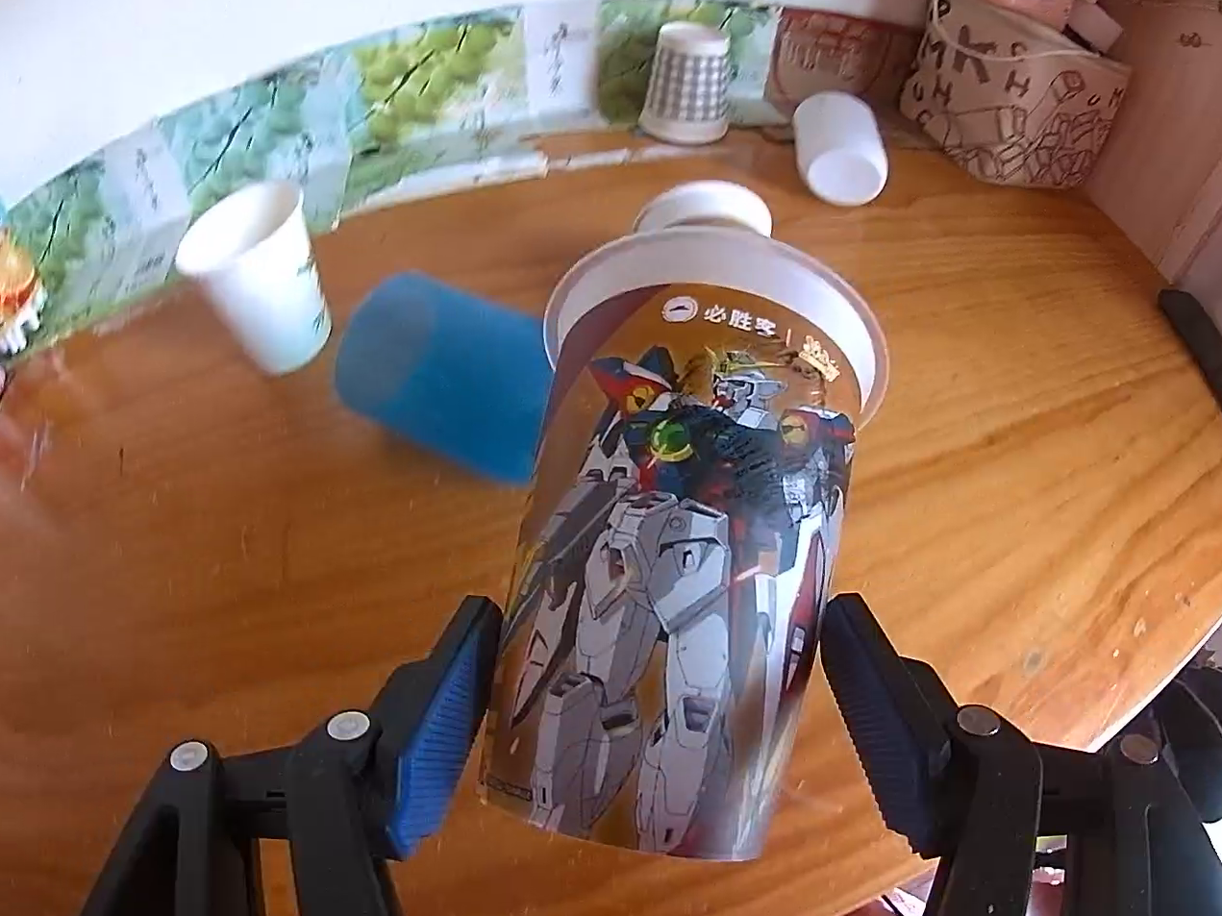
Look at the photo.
the blue cup at (x=450, y=368) compared to the white paper cup at (x=716, y=203), nearer: blue cup
the brown sleeved paper cup at (x=716, y=363) distance to camera (inches): 4
the brown sleeved paper cup at (x=716, y=363) width, estimated (inches): 2
